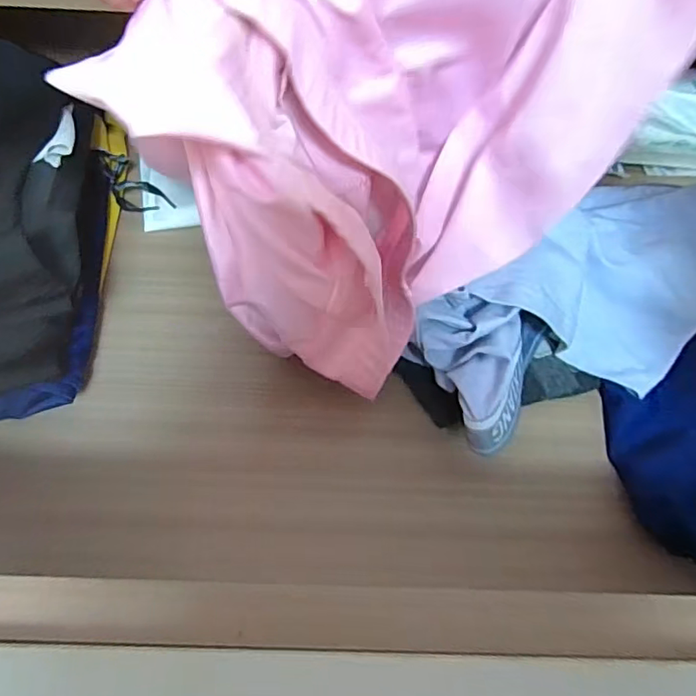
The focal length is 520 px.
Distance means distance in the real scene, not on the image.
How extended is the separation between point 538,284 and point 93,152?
1.012ft

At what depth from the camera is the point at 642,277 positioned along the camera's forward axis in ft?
1.25

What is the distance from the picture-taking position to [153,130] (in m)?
0.14

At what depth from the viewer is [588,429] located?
0.39 m

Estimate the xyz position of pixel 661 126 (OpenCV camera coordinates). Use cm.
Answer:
(24.5, -18.6, 45.5)

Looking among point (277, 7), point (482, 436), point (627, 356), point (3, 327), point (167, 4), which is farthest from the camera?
point (627, 356)

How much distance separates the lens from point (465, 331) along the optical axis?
322 millimetres

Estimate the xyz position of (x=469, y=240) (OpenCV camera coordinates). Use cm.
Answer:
(6.3, -6.2, 29.6)

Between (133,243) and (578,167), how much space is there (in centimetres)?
28.8

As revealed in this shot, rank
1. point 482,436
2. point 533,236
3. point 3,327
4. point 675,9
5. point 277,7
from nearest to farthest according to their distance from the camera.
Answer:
point 277,7 → point 675,9 → point 3,327 → point 533,236 → point 482,436

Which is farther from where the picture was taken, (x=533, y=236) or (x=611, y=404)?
(x=611, y=404)

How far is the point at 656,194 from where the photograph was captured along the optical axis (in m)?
0.42

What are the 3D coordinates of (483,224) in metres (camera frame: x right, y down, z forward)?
(0.069, -0.070, 0.291)

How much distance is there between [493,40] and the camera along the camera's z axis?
0.25m

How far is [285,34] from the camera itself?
162 millimetres

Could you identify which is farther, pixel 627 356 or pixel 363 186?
pixel 627 356

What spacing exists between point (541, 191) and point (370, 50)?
115mm

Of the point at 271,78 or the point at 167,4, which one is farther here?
the point at 271,78

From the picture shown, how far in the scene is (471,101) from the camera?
0.29 m

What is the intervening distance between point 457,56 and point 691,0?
0.281 ft

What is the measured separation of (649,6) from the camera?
21.9cm

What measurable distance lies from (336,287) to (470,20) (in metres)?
0.13

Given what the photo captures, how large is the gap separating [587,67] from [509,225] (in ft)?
0.26
